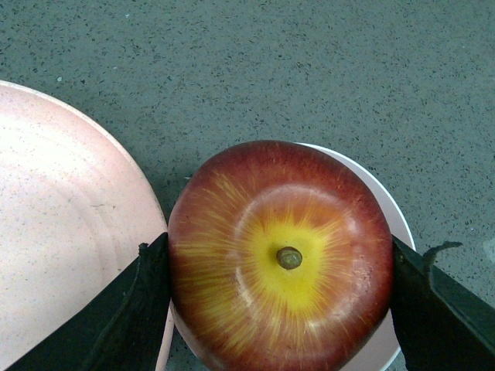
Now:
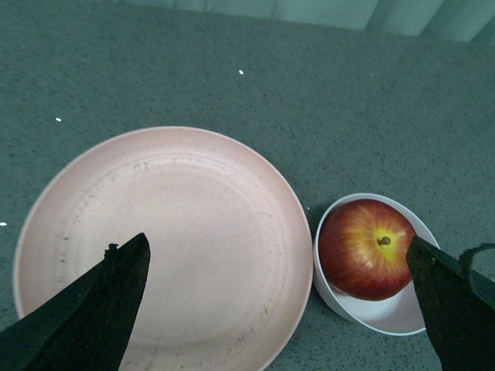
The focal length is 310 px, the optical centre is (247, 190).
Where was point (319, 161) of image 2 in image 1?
[203, 94]
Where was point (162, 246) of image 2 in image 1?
out of view
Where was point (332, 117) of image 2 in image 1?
[223, 17]
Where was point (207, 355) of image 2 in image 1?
out of view
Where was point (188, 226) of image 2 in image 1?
out of view
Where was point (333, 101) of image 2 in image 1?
out of view
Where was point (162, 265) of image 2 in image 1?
out of view
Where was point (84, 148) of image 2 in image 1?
out of view
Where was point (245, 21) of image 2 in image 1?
out of view
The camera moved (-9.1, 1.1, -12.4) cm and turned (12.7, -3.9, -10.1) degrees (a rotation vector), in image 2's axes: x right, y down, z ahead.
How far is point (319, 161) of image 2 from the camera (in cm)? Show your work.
In image 1: (203, 94)
Lens distortion: small
Corrected for the turn = (203, 94) rotated by (-12.7, 3.9, 10.1) degrees = (237, 162)
Disparity in x = 237 - 319 = -82 px
Pixels from centre = 237 - 247 = -10 px
Depth = (focal length * move right - pixels from centre * move ahead) / disparity = (310 * (-9.1) - (-10) * (-12.4)) / (-82) = (-2821 - 124) / (-82) = -2945 / (-82) = 35.9 cm
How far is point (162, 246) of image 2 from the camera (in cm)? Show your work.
In image 1: out of view, so can't triangulate
Depth ≈ 26.1 cm
